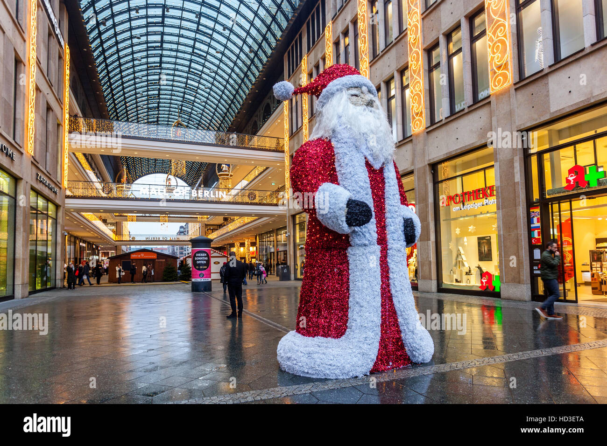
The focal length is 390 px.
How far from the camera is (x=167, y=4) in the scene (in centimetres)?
2592

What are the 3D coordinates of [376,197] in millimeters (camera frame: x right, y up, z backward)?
(793, 283, -4258)

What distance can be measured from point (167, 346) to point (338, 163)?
12.1 feet

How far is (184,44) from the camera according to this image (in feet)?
100

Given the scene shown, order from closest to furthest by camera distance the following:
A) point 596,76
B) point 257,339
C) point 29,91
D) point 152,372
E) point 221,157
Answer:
point 152,372 → point 257,339 → point 596,76 → point 29,91 → point 221,157

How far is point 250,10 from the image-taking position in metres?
24.6

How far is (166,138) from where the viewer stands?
24.0m

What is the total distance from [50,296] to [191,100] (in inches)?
1252

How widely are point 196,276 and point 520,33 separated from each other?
14.5m

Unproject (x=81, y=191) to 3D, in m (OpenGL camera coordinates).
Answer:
(-13.36, 1.87, -23.50)

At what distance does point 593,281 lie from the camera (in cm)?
1010

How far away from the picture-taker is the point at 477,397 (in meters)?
3.21

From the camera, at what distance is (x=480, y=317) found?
768 centimetres

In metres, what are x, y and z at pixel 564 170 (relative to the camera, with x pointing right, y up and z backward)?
(6.26, 1.27, -9.35)

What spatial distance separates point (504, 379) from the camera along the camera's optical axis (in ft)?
12.1

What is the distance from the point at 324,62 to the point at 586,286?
17.1 meters

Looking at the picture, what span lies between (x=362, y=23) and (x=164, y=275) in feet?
71.3

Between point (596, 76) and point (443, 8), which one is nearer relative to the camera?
point (596, 76)

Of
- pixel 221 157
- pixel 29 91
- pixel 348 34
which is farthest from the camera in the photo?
pixel 221 157

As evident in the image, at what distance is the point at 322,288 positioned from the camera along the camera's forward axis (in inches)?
162

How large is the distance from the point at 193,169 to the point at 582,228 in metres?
59.0

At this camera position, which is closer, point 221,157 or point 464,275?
point 464,275

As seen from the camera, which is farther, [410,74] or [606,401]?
[410,74]
